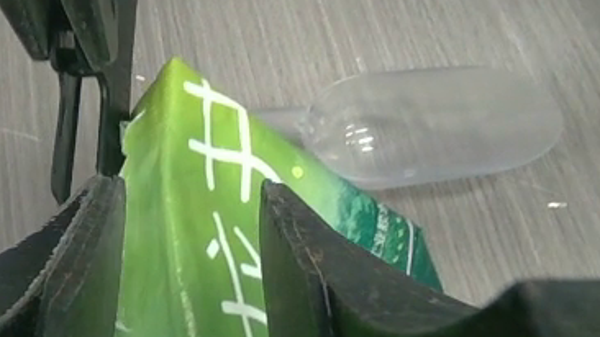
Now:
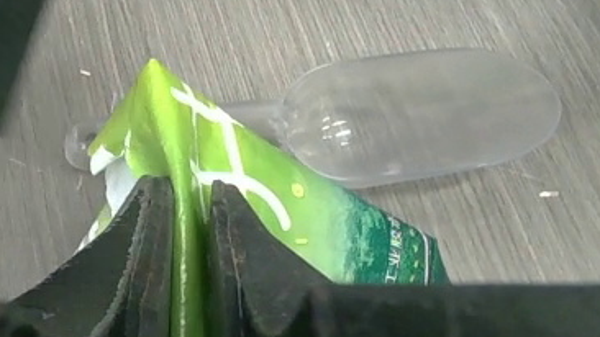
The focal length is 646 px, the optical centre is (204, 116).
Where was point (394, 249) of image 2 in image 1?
[380, 231]
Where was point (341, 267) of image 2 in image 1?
hidden
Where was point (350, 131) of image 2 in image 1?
[372, 138]
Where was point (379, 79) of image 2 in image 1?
[403, 92]
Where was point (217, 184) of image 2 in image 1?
moved
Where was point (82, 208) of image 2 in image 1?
hidden
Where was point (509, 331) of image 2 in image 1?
on the gripper
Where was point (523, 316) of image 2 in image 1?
on the gripper
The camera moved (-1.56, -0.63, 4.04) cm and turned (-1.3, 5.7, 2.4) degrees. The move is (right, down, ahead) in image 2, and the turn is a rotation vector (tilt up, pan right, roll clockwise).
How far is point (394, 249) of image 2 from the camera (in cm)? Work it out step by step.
Same point in image 1: (380, 231)
Lens distortion: small
Without the rotation = (380, 231) rotated by (1.3, -5.7, -2.4) degrees = (316, 208)
Shift in x = 316 - 394 = -78 px
Pixels from centre = 316 - 204 = 112 px
Depth = (focal length * move right - pixels from centre * move ahead) / shift = (646 * (-1.56) - 112 * 4.04) / (-78) = (-1007.76 - 452.48) / (-78) = -1460.24 / (-78) = 18.7 cm
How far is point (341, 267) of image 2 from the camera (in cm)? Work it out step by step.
Same point in image 1: hidden, so can't triangulate
Estimated depth ≈ 17.8 cm
